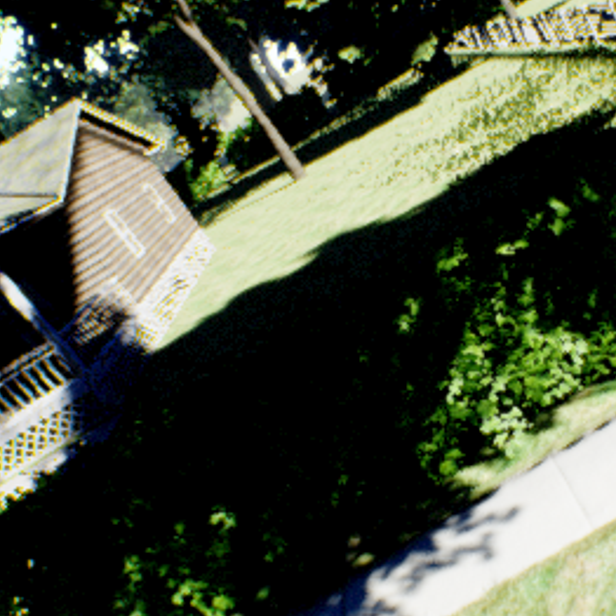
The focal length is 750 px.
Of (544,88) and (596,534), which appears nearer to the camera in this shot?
(596,534)

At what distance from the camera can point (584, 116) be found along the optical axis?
53.3 ft

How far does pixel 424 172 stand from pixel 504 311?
15.6 m

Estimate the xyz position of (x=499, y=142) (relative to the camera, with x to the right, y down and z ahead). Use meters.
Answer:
(5.07, -4.32, 19.07)

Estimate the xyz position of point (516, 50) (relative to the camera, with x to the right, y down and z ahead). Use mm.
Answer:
(9580, -11681, 33204)

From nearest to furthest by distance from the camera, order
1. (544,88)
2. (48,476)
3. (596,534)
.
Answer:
(596,534)
(48,476)
(544,88)

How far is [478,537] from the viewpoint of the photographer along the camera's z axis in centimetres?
616

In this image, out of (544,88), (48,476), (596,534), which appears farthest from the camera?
(544,88)

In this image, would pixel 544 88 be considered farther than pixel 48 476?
Yes

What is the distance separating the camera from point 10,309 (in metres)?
33.6

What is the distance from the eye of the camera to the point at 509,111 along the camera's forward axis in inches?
869

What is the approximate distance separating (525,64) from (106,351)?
62.2ft

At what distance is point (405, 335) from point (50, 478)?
396 centimetres

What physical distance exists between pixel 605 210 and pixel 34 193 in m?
18.3

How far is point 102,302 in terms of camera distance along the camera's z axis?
2077 centimetres

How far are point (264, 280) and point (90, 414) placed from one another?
5.68m

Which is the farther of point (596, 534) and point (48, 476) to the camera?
point (48, 476)

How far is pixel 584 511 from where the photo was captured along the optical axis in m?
5.57

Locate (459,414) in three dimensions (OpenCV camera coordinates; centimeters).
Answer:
(146, 100, 689)

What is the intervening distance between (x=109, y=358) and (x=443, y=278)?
14.2 m

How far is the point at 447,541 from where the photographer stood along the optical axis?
6.38m

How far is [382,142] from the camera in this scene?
32.4 m

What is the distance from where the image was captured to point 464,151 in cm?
2022
